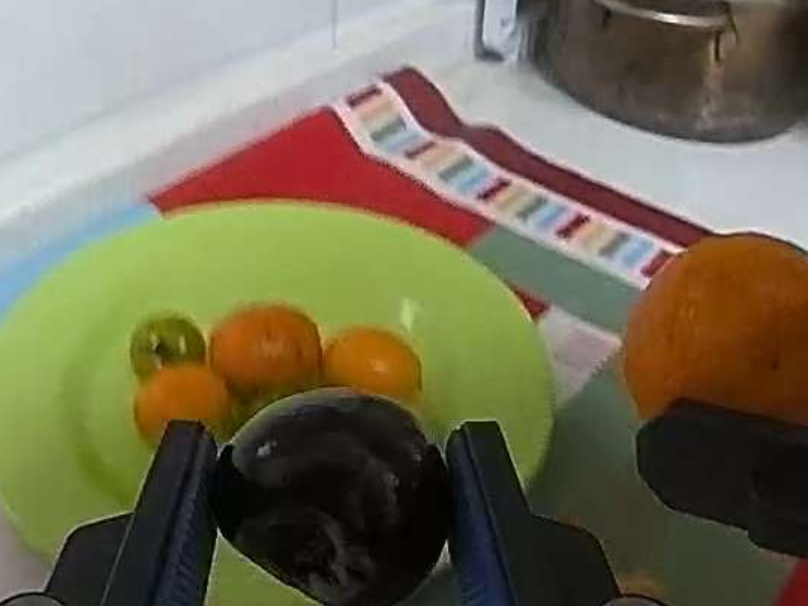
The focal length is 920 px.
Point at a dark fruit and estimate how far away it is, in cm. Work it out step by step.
Position in the image: (327, 491)
Edges: (243, 427), (436, 559)
Apparent size = √((436 - 243)² + (559 - 427)²) = 234 px
Actual size ≈ 2.9 cm
Depth = focal length · actual size / apparent size = 920 · 2.9 / 234 = 11.4 cm
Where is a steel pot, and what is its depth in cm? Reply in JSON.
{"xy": [694, 51], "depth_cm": 49.6}
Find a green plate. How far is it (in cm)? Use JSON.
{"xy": [60, 450], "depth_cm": 31.6}
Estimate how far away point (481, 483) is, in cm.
10.3
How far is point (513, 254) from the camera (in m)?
0.438
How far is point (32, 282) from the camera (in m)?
0.391
